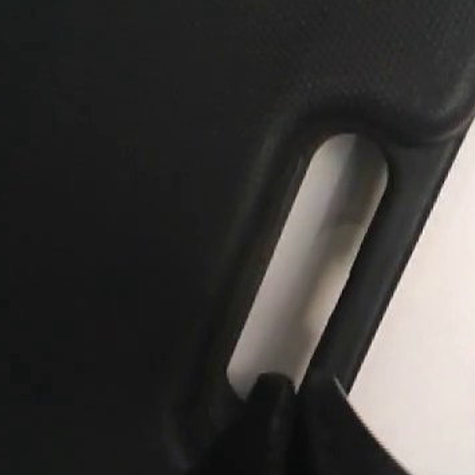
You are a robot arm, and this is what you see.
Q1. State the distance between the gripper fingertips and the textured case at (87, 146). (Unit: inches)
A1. 4.0

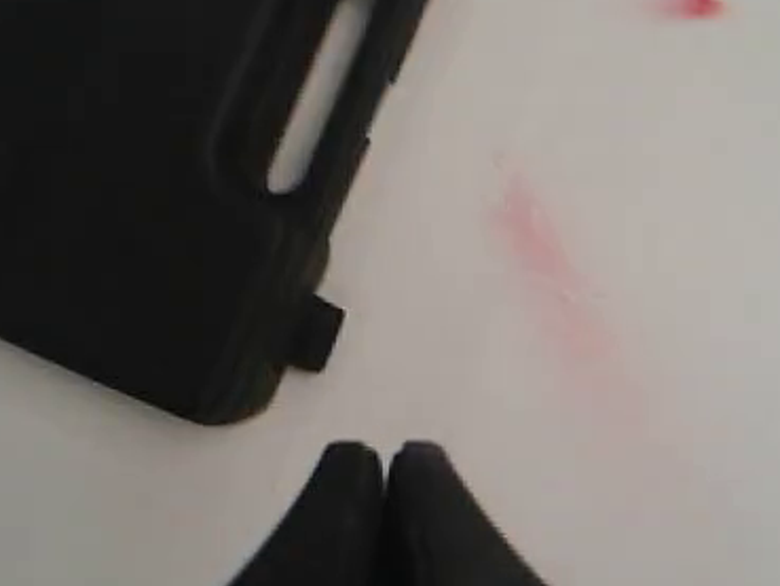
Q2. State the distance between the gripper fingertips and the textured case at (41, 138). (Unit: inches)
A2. 12.5

